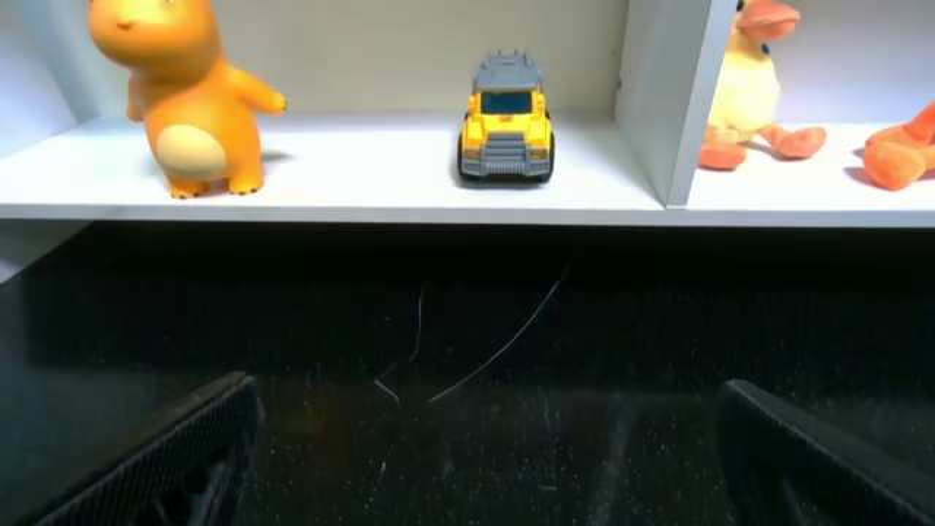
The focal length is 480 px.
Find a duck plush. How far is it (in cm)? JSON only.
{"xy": [900, 148], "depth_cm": 28.5}
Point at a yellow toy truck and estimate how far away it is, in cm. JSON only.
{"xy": [507, 138], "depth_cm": 29.3}
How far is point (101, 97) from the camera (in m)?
0.478
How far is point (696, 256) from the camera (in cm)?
41.3
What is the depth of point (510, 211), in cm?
28.7
